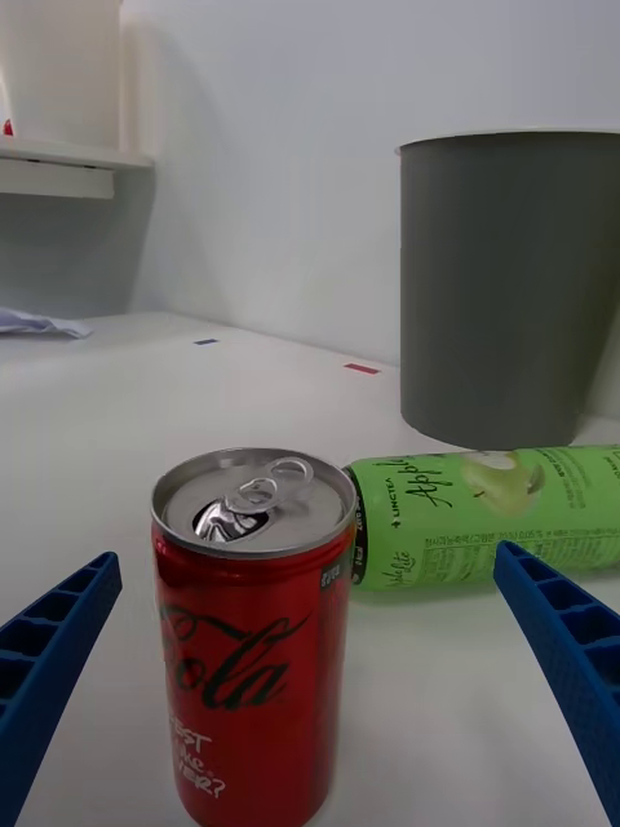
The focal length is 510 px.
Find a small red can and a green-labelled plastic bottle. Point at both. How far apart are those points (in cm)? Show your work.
Small red can: at (251, 640), depth: about 11.5 cm
Green-labelled plastic bottle: at (486, 517), depth: about 22.6 cm
Gap across the image: about 9.3 cm
Depth gap = 22.6 - 11.5 = 11.1 cm
Total distance = sqrt(gap across the image^2 + depth gap^2) = sqrt(9.3^2 + 11.1^2) = 14.5 cm
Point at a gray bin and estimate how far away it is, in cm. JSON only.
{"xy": [512, 286], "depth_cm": 35.4}
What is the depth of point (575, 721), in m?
0.10
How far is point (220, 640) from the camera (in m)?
0.12
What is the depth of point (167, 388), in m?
0.54
